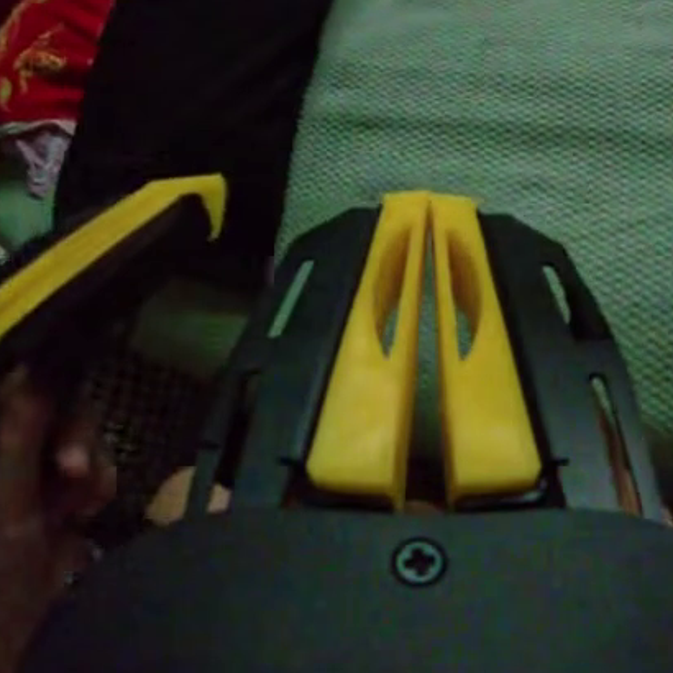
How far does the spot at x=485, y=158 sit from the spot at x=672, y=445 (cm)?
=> 26.9
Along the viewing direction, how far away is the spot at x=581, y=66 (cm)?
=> 30.6
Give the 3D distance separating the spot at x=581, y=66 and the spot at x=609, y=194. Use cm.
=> 12.7
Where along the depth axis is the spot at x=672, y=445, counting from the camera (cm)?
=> 26.8
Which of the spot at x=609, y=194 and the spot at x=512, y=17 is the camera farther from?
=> spot at x=512, y=17
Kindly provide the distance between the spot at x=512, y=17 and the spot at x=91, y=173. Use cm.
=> 49.2
